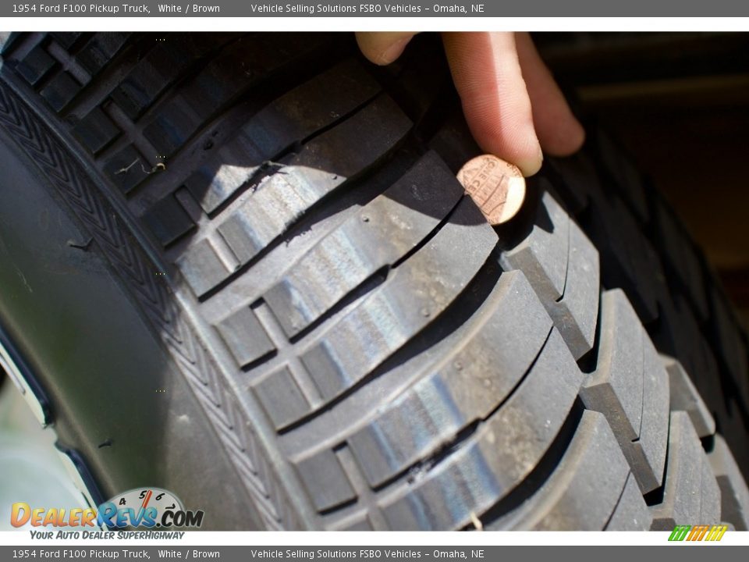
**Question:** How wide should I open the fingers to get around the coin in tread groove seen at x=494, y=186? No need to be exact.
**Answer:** 2 cm.

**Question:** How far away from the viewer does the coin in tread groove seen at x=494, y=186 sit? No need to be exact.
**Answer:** 30 cm.

